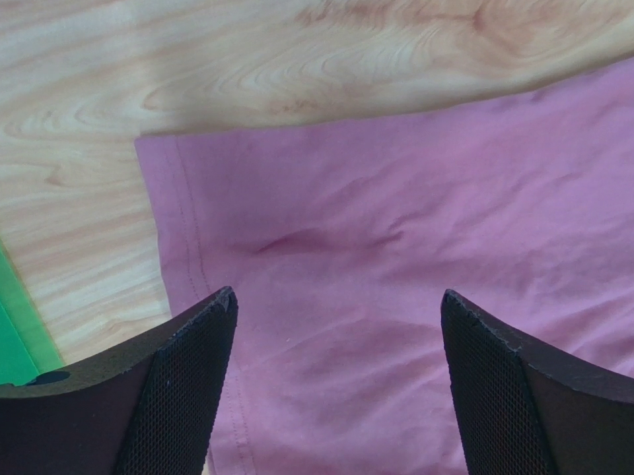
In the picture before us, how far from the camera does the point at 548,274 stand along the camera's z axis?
24.0 centimetres

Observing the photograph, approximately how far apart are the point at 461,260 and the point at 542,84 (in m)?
0.102

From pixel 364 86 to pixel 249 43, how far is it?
2.30 inches

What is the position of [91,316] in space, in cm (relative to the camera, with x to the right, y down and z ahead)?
(-11.5, 4.1, 22.3)

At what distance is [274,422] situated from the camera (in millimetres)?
244

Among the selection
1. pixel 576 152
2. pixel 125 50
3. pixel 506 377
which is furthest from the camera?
pixel 576 152

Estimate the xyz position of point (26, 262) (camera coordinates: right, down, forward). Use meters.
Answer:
(-0.142, 0.012, 0.215)

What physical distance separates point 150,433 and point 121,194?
156mm

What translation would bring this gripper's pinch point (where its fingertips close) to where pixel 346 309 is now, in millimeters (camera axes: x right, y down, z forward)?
(9, 19, 85)

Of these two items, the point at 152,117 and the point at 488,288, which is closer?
the point at 152,117

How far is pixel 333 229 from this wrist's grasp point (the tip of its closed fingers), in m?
0.079

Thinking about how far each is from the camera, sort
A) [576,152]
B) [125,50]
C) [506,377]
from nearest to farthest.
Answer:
1. [506,377]
2. [125,50]
3. [576,152]

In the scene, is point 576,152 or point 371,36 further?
point 576,152

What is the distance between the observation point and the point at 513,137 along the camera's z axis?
0.222 meters

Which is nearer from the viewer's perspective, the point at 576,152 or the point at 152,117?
the point at 152,117

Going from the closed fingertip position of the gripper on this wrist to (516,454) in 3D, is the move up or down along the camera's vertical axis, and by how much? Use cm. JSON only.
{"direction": "down", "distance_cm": 2.2}

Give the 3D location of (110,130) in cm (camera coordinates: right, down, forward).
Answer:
(-9.7, -5.0, 20.6)

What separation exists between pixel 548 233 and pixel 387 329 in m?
0.106

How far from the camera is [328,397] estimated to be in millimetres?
244

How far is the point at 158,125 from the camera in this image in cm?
20.7

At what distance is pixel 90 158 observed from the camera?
0.208 meters

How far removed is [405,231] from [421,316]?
0.050 metres

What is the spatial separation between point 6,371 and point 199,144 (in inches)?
6.01

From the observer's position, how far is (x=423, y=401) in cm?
25.0

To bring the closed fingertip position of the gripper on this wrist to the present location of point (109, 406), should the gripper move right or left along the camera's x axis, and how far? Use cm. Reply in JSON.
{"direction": "left", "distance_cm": 3.9}

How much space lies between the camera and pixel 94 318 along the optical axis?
223mm

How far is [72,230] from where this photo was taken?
21.4cm
